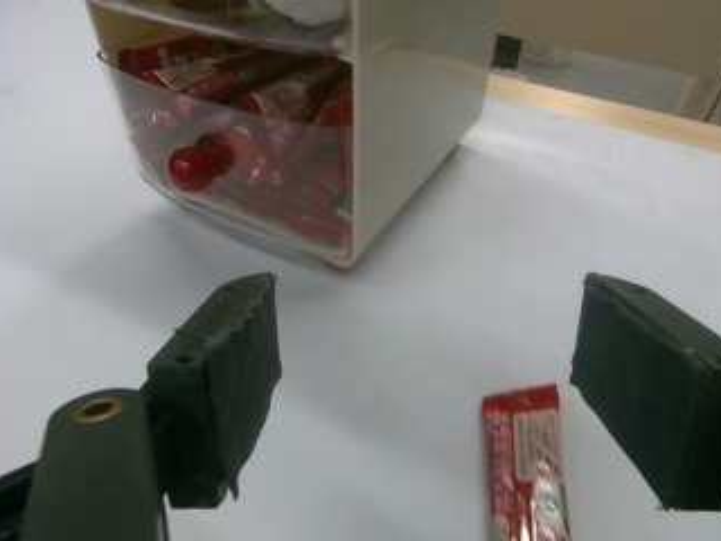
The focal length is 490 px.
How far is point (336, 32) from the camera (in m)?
0.151
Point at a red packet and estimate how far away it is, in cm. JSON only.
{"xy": [521, 411], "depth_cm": 16.9}
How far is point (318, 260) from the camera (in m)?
0.234
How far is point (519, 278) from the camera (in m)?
0.232
